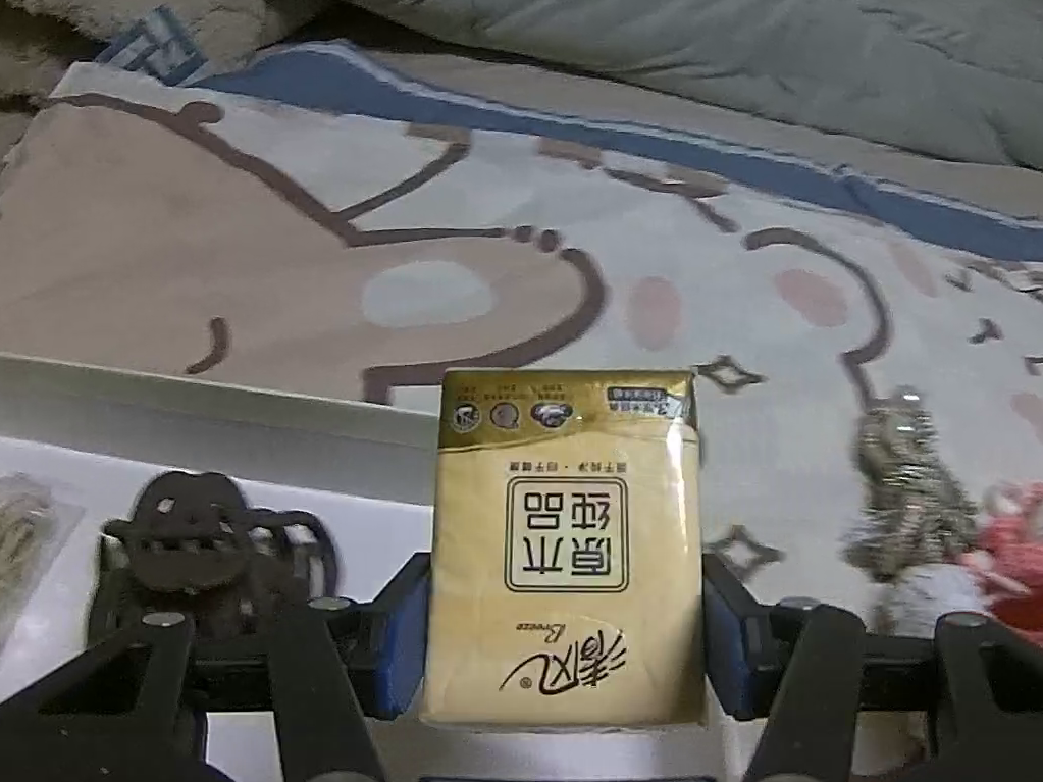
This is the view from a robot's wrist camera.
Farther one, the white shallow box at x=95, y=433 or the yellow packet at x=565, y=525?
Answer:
the white shallow box
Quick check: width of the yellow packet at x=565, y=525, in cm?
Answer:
about 5.0 centimetres
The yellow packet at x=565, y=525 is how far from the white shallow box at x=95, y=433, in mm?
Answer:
about 225 millimetres
